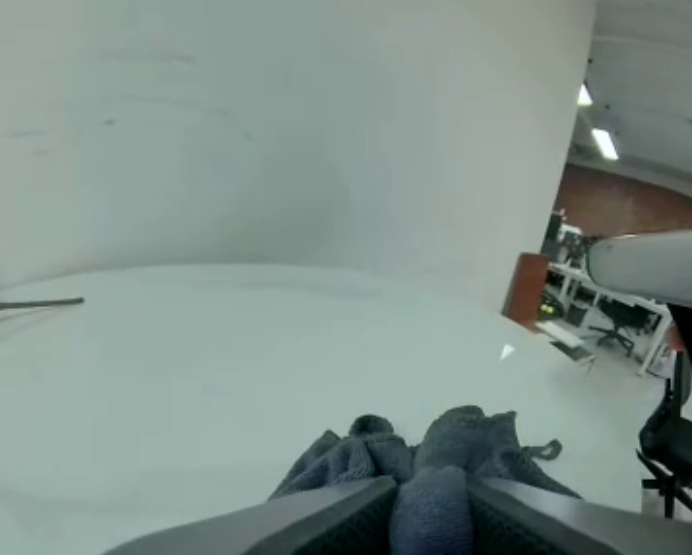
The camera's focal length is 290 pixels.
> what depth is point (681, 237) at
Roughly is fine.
Estimated at 7 cm.
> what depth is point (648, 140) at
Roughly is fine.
Estimated at 252 cm.
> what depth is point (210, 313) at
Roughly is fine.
Estimated at 27 cm.
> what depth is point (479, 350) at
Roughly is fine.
Estimated at 24 cm.
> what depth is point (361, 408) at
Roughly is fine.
Estimated at 16 cm.
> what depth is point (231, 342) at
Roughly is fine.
Estimated at 23 cm.
